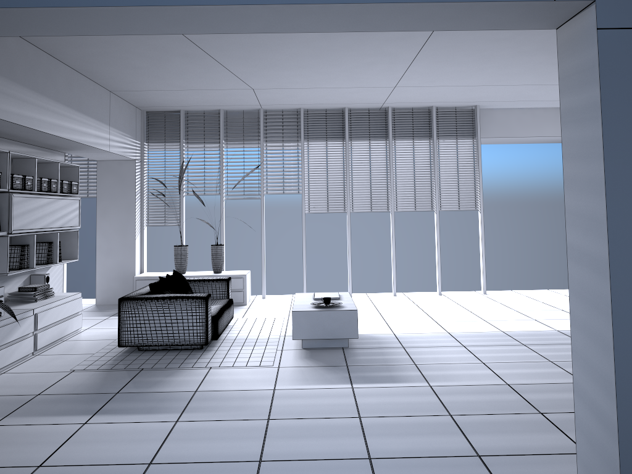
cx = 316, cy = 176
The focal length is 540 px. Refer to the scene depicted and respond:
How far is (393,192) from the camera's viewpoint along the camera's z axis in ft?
28.8

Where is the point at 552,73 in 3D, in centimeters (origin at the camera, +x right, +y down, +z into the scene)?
(300, -130, 689)

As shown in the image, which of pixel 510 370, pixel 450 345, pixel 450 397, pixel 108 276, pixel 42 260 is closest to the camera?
pixel 450 397

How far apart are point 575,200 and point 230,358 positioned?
12.0 feet

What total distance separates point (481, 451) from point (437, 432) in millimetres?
329

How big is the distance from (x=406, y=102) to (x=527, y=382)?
5144 mm

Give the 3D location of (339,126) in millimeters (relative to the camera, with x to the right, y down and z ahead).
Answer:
(381, -817, 8947)

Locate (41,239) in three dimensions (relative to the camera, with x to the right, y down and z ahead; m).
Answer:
(-3.29, 0.75, 6.52)

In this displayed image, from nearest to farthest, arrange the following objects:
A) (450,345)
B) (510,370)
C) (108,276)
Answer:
(510,370), (450,345), (108,276)

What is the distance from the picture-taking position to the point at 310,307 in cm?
554

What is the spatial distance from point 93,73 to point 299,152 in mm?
3507

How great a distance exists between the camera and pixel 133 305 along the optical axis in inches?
211

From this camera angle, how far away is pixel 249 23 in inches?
97.4

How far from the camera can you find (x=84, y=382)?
4.45 meters

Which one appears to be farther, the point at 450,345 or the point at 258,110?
the point at 258,110

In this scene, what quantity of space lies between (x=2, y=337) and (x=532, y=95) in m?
7.44

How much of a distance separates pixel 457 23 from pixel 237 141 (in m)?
6.89

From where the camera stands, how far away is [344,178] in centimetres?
889

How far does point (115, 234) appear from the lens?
8.41 meters

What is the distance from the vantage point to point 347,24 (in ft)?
8.22

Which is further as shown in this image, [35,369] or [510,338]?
[510,338]

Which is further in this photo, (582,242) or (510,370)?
(510,370)

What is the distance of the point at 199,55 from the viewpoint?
19.1ft
